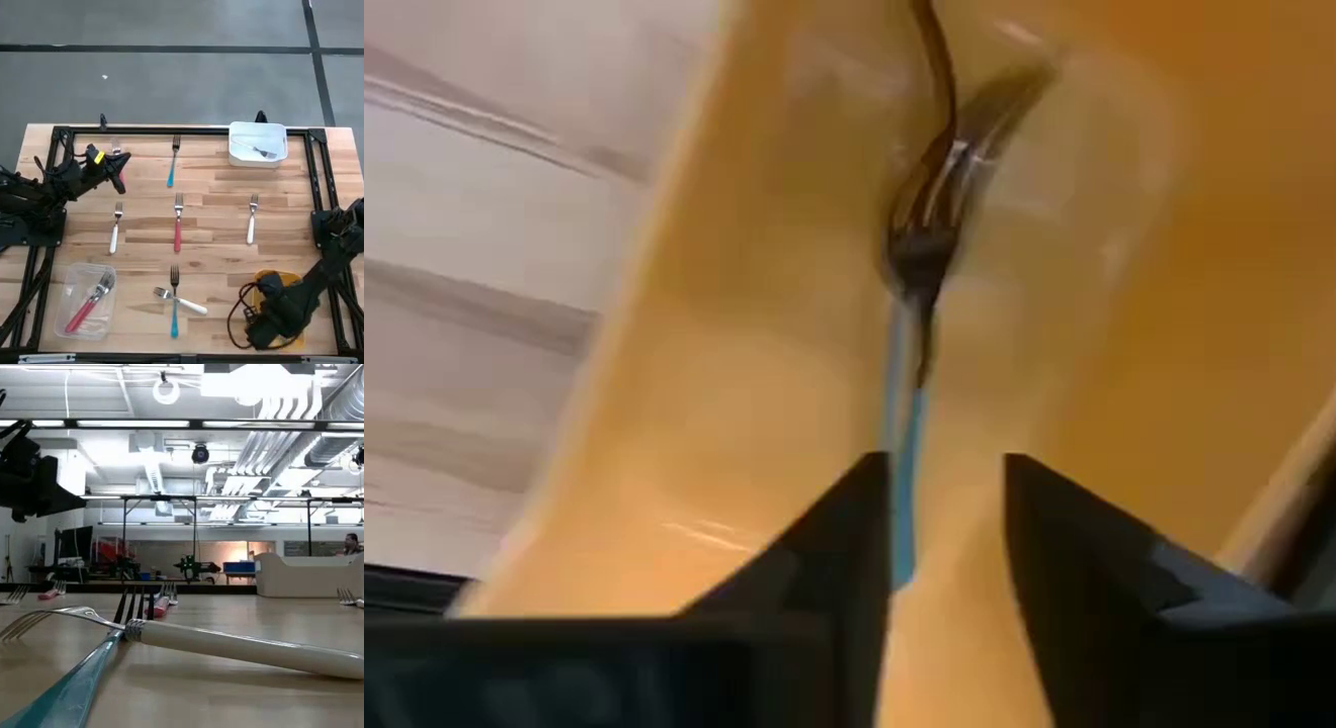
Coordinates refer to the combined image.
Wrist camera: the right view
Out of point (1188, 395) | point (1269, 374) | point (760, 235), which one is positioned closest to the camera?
point (1269, 374)

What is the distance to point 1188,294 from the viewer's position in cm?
17.3

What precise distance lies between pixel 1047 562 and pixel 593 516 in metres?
0.17

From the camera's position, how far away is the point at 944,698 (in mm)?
176

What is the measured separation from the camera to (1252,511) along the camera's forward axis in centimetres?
13.8

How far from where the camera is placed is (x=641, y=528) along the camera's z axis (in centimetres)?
20.9

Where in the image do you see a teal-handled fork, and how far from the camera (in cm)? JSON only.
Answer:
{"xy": [908, 324], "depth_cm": 19.5}

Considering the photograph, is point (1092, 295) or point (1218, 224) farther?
point (1092, 295)

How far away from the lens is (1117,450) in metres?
0.18

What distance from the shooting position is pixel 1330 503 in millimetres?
234

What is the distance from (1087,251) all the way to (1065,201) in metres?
0.02

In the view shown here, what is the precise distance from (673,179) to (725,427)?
2.88 inches

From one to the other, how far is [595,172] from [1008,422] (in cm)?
13.9

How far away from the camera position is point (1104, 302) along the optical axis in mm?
198

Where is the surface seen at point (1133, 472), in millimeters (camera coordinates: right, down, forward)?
(76, 29, 171)

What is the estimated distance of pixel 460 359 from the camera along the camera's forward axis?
189 mm

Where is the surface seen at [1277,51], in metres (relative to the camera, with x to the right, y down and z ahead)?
(0.095, -0.069, 0.138)

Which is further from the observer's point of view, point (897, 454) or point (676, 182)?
point (897, 454)
